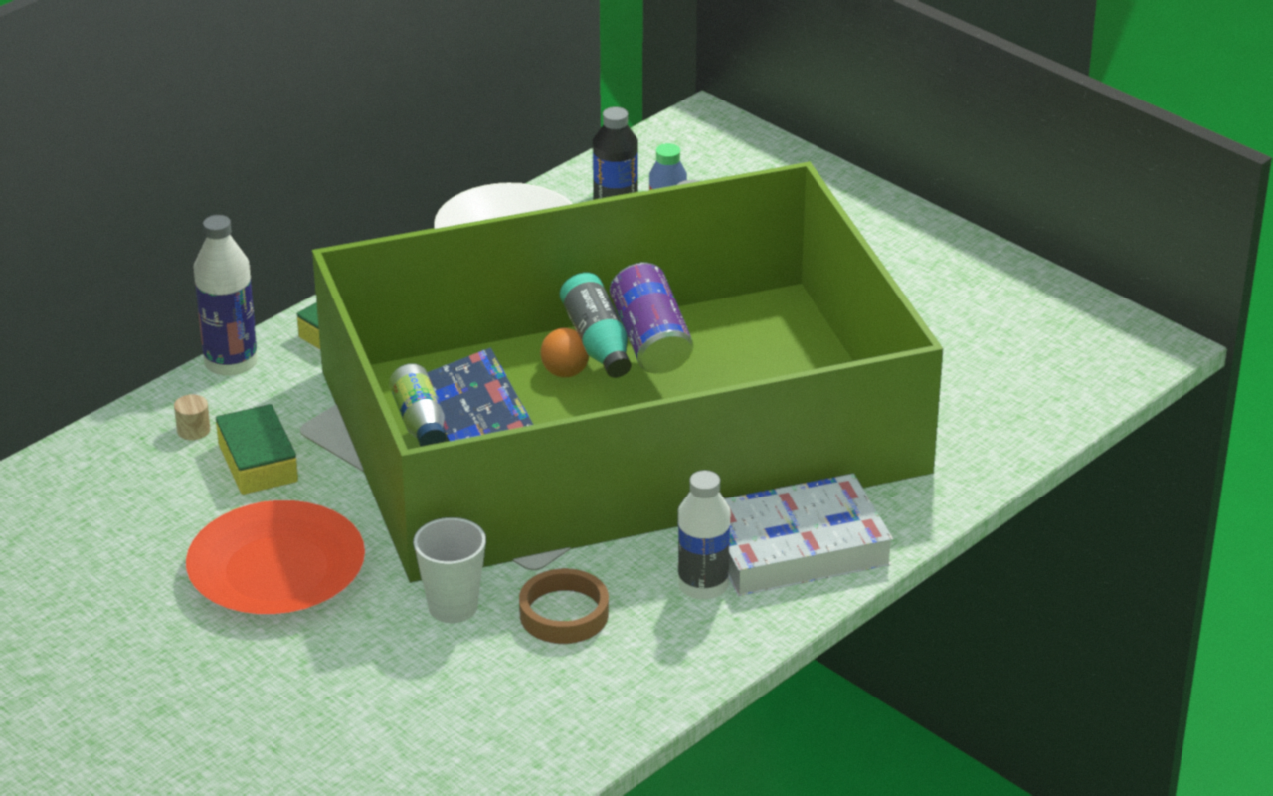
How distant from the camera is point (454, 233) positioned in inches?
131.01

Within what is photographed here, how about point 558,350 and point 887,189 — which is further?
point 887,189

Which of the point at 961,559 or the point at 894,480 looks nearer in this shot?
the point at 894,480

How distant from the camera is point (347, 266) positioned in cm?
330.7

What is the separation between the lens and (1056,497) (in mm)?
3752

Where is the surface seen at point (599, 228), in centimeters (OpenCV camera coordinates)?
(-4.3, -19.7, 338.8)

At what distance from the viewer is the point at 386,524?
124.30 inches

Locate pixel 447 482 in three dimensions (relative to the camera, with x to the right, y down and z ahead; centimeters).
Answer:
(-19.6, 8.7, 302.2)

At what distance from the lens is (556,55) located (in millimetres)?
3994

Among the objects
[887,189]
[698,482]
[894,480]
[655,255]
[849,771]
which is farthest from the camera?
[849,771]

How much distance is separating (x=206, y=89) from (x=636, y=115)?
205.7 centimetres

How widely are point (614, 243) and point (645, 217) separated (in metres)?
0.048

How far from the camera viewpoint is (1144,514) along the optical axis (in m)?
3.650

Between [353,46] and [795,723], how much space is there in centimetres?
118.2

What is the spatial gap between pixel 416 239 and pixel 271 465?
0.318 meters

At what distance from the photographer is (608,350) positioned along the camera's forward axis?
3.299 meters

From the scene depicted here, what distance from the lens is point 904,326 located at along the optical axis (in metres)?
3.215
